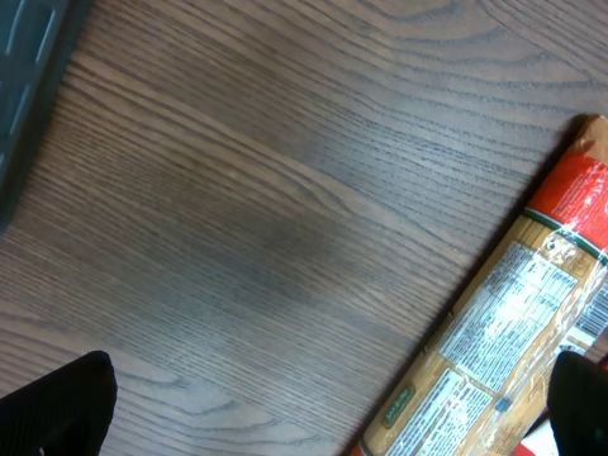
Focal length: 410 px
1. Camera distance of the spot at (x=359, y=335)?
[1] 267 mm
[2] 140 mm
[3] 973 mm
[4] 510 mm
[1] 267 mm
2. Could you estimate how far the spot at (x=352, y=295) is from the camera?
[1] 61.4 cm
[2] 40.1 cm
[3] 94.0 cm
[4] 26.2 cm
[4] 26.2 cm
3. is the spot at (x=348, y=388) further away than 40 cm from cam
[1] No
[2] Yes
[1] No
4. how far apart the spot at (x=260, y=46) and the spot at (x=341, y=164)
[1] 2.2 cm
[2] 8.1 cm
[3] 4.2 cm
[2] 8.1 cm
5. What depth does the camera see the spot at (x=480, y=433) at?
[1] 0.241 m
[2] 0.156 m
[1] 0.241 m
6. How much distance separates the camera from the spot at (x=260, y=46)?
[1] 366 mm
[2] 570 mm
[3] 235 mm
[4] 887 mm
[3] 235 mm
